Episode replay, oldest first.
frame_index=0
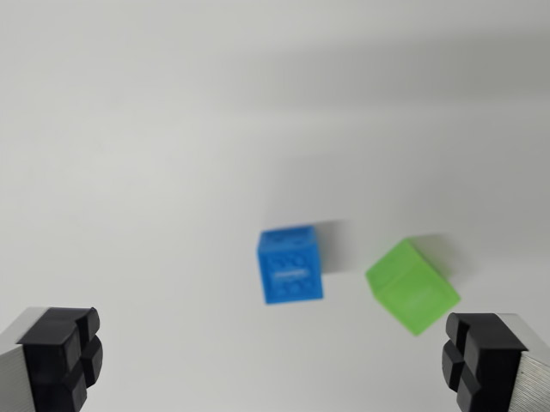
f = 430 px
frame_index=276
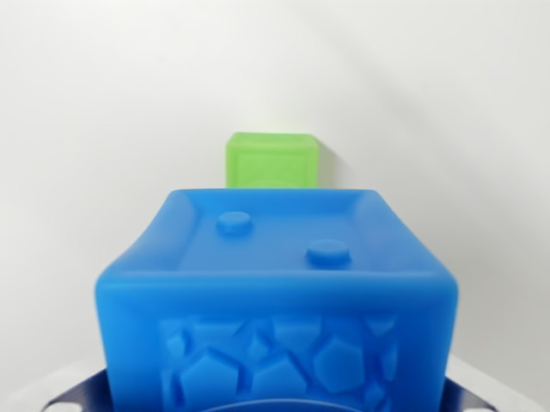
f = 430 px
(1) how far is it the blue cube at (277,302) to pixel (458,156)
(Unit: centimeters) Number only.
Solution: 27.2
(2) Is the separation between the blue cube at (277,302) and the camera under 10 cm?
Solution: Yes
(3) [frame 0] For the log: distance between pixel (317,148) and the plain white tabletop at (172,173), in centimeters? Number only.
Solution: 14.0
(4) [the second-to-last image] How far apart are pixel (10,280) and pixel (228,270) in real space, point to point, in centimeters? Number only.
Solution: 22.4
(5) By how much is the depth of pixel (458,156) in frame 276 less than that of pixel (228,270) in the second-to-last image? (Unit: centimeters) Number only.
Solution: 13.4
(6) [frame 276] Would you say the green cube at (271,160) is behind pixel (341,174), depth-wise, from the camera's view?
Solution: No
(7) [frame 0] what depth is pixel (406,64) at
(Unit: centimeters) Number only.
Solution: 38.5
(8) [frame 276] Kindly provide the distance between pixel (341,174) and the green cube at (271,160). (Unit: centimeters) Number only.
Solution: 7.2
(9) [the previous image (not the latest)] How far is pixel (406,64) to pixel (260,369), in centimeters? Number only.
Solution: 33.6
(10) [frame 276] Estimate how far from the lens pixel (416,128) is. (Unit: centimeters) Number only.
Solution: 29.9
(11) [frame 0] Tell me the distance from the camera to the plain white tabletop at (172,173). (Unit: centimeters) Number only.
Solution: 41.6
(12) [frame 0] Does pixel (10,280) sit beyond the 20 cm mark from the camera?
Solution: Yes
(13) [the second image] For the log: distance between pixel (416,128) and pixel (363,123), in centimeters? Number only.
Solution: 3.6
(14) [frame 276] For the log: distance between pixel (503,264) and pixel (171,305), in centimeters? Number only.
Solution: 31.8
